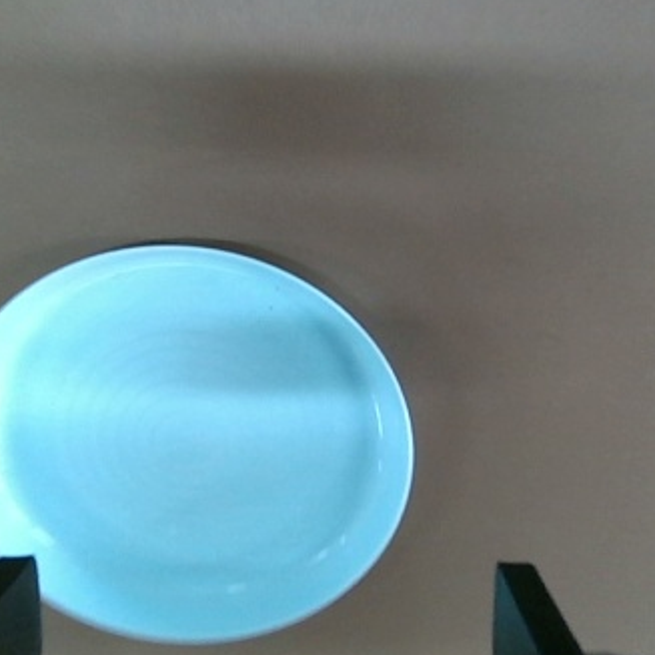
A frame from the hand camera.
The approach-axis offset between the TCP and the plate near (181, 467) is 16 cm.
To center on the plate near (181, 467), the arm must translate left.
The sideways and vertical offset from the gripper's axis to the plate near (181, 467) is 5 cm to the left and 3 cm down.
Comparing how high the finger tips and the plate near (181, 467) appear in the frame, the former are lower.
